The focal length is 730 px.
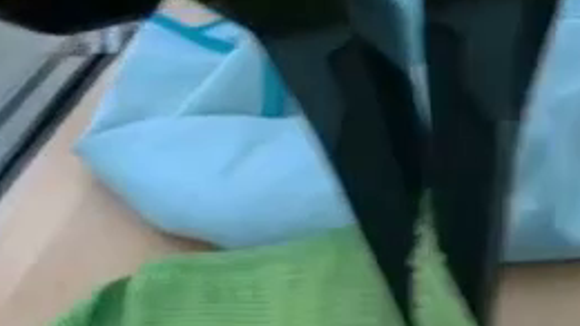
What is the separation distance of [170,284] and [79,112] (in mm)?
144

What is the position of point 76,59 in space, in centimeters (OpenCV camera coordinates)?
(-10.6, -5.2, 41.3)

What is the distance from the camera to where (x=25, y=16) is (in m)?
0.171

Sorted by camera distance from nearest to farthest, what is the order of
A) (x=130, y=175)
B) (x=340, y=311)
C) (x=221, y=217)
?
(x=340, y=311), (x=221, y=217), (x=130, y=175)

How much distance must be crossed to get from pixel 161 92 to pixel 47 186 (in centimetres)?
6.4

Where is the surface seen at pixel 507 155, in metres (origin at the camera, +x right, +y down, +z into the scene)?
(0.034, -0.001, 0.111)

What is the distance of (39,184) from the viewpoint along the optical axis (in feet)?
1.117

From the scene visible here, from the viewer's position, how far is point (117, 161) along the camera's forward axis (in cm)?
30.1

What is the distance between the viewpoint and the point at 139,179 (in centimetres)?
28.9

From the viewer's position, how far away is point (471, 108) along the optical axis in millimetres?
107

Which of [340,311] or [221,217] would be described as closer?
[340,311]

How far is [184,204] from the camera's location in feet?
0.882

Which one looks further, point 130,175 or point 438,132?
point 130,175

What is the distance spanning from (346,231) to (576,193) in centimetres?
7.4

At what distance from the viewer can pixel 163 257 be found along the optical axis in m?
0.270

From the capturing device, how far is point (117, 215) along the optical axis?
30.1 centimetres

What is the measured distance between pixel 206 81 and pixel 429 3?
22.0cm

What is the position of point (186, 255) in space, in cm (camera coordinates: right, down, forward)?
(-3.5, 3.3, 26.5)

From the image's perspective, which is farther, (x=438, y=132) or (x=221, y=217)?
(x=221, y=217)

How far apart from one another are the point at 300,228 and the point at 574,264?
0.294 feet

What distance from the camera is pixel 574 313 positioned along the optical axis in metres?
0.185

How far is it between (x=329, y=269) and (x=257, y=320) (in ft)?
0.090

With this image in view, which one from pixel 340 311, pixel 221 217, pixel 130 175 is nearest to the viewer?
pixel 340 311
